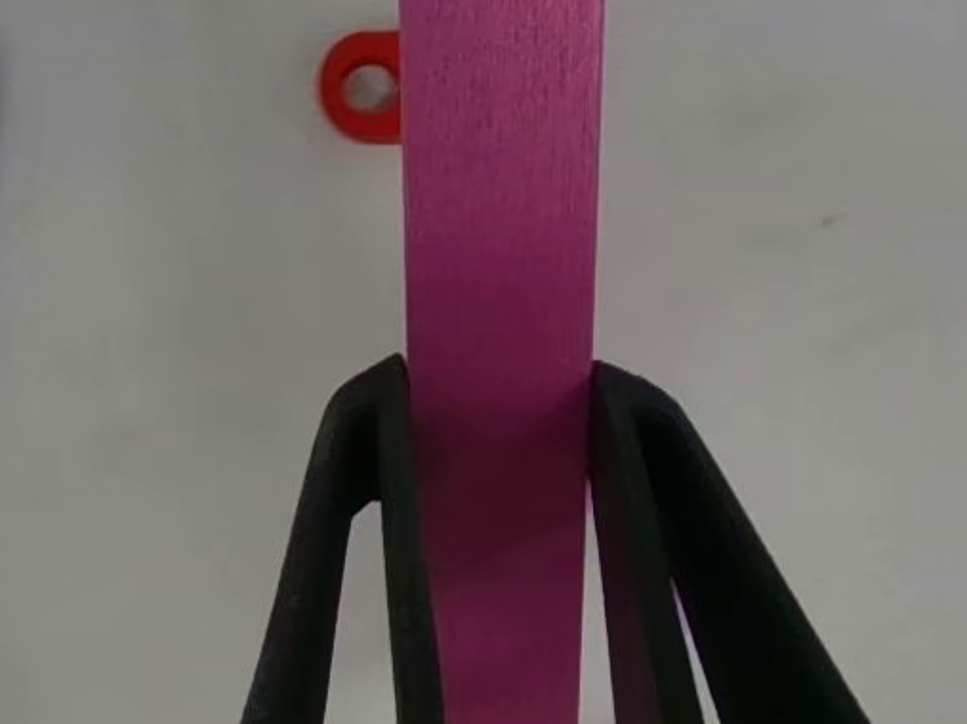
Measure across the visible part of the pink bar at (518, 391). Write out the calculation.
True size ≈ 1.7 cm
Edge pixels: (410, 393), (587, 391)
Size in the image = √((587 − 410)² + (393 − 391)²) = 177 px
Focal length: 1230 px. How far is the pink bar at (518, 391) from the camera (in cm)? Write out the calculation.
Distance from the camera = focal length × true size / size in the image = 1230 × 1.7 / 177 = 11.8 cm
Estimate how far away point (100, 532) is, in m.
0.212
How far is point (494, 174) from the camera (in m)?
0.113
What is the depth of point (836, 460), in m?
0.224
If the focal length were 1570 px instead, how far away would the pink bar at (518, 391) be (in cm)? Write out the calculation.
Distance from the camera = focal length × true size / size in the image = 1570 × 1.7 / 177 = 15.1 cm
